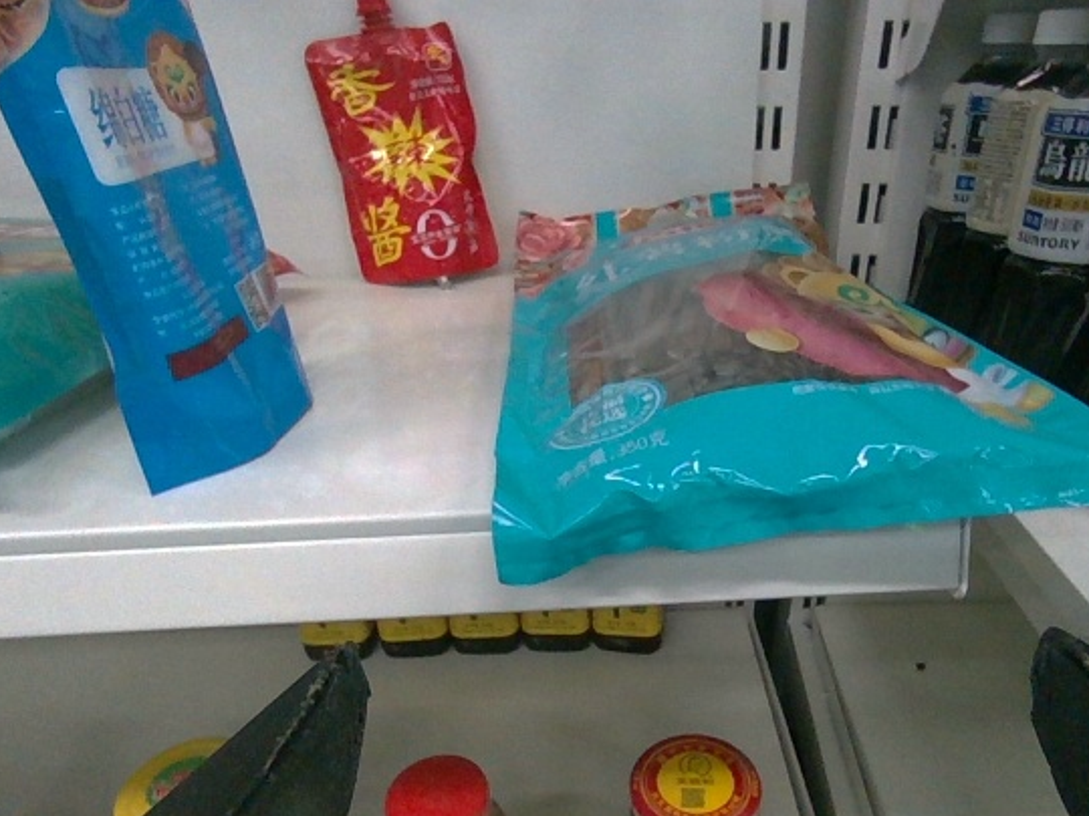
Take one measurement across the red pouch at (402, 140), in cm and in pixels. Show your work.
Real size ≈ 9.4 cm
Opposite edges: (336, 157), (477, 122)
Size in the image = √((477 − 336)² + (157 − 122)²) = 145 px
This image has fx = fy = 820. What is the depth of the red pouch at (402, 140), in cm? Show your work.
Distance = focal length × real size / size in the image = 820 × 9.4 / 145 = 53.2 cm
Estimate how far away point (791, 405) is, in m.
0.268
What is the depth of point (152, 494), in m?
0.304
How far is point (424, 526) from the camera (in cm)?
28.7
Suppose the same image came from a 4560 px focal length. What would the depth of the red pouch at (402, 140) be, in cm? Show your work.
Distance = focal length × real size / size in the image = 4560 × 9.4 / 145 = 295.6 cm
